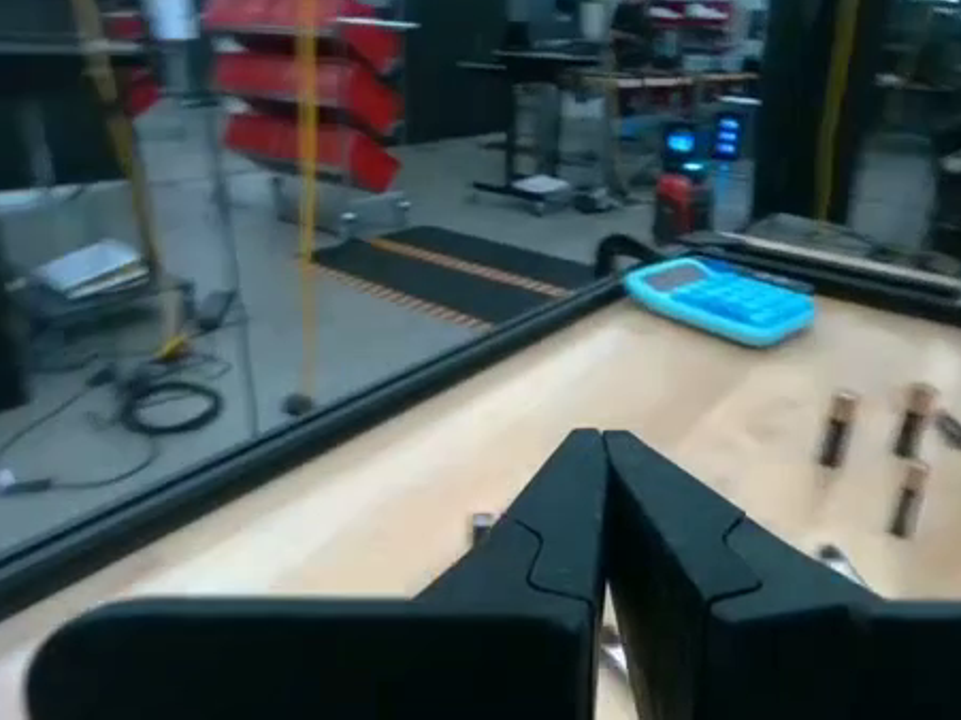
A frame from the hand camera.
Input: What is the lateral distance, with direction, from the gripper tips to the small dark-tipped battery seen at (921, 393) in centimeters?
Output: 22.9 cm right
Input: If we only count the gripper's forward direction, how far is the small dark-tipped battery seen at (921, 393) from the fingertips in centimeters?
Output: 30.8 cm
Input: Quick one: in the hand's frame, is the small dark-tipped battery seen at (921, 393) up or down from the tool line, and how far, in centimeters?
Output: 12.5 cm down
